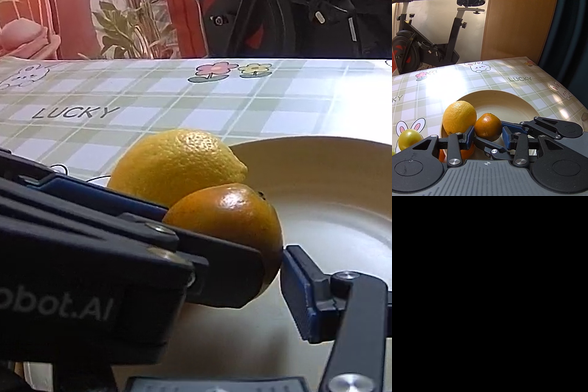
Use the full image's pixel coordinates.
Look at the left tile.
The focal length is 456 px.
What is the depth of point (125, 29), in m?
1.01
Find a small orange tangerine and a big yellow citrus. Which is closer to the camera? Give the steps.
Small orange tangerine: pixel (237, 222), depth ≈ 12.8 cm
Big yellow citrus: pixel (176, 162), depth ≈ 18.3 cm
Compare the depths: 12.8 < 18.3
Closer: small orange tangerine
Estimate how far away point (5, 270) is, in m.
0.06
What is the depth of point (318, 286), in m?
0.10
